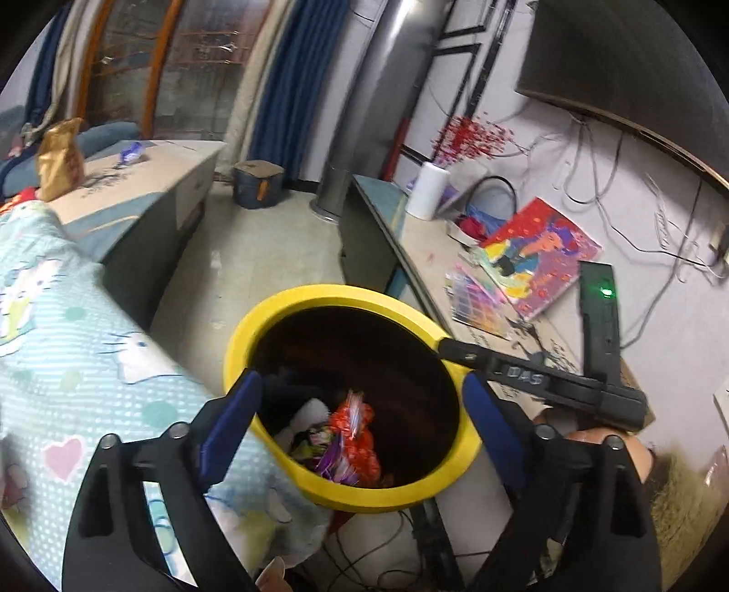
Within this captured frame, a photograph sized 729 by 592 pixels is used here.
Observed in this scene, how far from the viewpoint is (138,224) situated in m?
0.508

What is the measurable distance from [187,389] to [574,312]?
2.711 ft

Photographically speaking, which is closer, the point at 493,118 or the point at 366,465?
the point at 366,465

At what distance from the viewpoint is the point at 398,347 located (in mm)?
382

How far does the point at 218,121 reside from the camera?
1649mm

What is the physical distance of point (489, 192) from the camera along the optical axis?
90.7 cm

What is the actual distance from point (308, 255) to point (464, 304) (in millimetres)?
979

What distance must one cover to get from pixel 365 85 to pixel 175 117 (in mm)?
1550

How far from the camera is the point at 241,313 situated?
949 mm

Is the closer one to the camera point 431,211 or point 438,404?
point 438,404

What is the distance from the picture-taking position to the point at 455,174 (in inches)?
39.95

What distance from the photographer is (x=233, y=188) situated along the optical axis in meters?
1.542

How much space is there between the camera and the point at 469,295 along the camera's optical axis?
56.9 cm

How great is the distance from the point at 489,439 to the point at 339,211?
1.772 metres

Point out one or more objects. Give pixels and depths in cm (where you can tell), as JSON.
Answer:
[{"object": "pale blue cartoon-print blanket", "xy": [69, 328]}, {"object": "round yellow-rimmed trash bin", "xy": [283, 310], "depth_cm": 30.8}, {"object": "gold paper bag", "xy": [59, 160]}]

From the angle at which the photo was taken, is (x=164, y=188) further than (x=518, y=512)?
Yes

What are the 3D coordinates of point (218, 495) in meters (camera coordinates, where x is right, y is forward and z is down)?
(-0.075, 0.104, 0.101)

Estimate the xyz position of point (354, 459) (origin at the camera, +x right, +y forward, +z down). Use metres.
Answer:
(-0.012, 0.366, 0.237)
